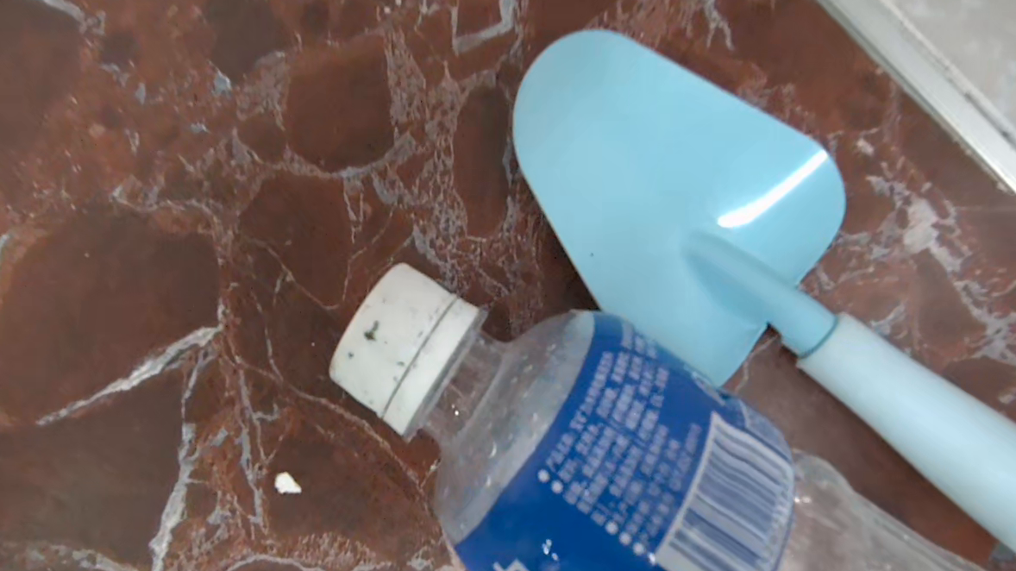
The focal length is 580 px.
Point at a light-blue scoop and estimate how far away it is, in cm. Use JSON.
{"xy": [690, 199], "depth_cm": 15.5}
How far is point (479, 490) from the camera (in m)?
0.112
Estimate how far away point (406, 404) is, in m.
0.119
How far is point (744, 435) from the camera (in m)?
0.111
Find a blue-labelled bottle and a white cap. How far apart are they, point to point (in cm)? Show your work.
Blue-labelled bottle: pixel (632, 508), depth ≈ 10.1 cm
White cap: pixel (408, 332), depth ≈ 11.8 cm
Offset in the image plane ≈ 5.0 cm
Depth offset = 11.8 - 10.1 = 1.7 cm
Distance = √(offset in the image plane² + depth offset²) = √(5.0² + 1.7²) = 5.3 cm
